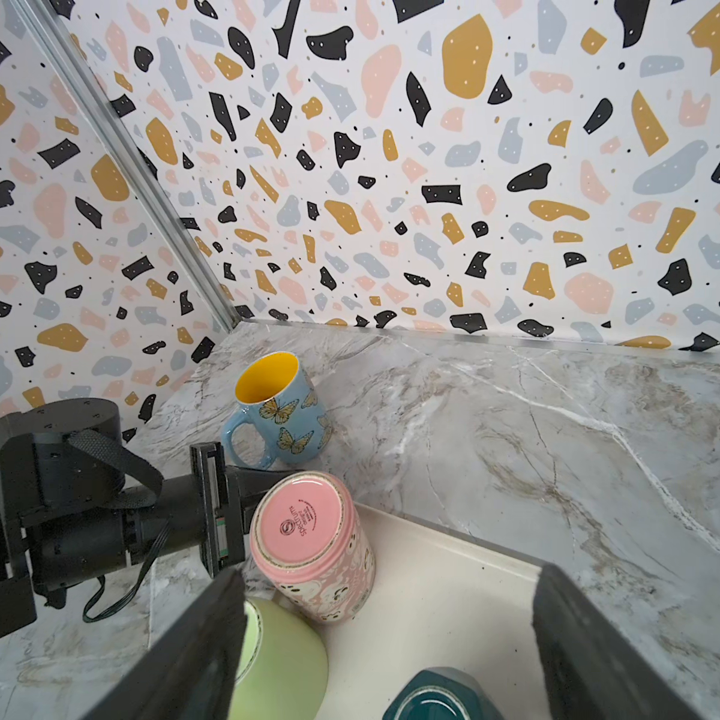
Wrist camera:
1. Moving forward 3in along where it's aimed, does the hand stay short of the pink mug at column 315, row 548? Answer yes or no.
Yes.
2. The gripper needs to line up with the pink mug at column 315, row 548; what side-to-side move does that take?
5.5cm left.
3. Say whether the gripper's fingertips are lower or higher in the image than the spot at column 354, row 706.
Higher.
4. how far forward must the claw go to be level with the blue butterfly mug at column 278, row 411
33.3cm.
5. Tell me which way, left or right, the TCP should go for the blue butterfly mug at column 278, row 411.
Left.
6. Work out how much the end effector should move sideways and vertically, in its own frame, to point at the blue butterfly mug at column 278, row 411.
12.6cm left and 17.8cm down.
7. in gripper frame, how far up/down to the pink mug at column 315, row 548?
17.8cm down.
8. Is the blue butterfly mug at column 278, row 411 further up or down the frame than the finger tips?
Up.
